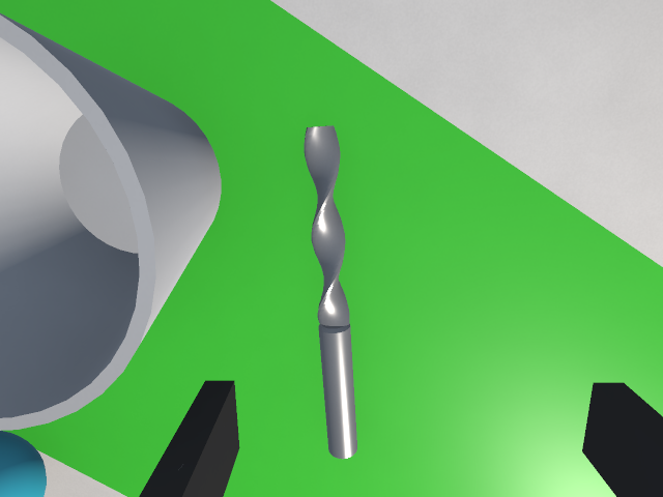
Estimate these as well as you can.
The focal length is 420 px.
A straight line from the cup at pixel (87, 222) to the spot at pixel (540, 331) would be 17 cm long.
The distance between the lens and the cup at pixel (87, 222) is 15 cm.
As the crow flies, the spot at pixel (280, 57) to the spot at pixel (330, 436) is 14 cm.
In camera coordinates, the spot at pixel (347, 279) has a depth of 16 cm.
